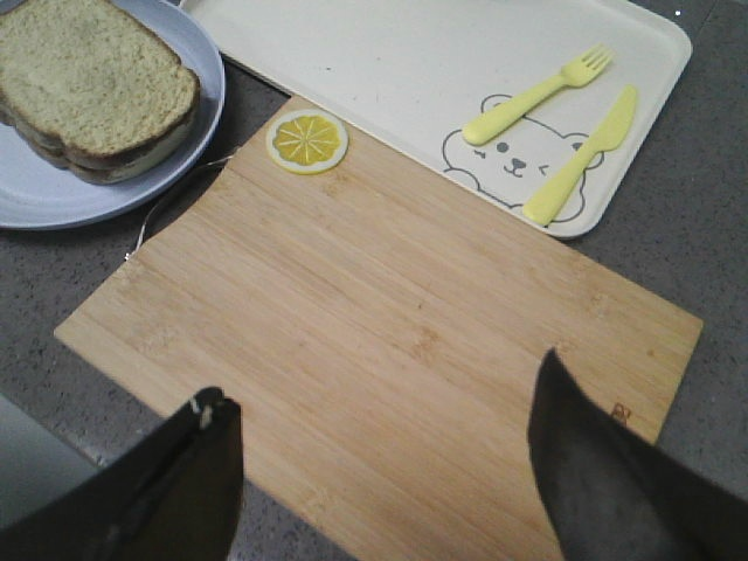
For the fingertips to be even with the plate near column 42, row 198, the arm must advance 29.1cm.
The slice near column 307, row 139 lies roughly 32.8cm from the fingertips.
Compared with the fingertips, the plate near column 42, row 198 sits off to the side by 23.1cm to the left.
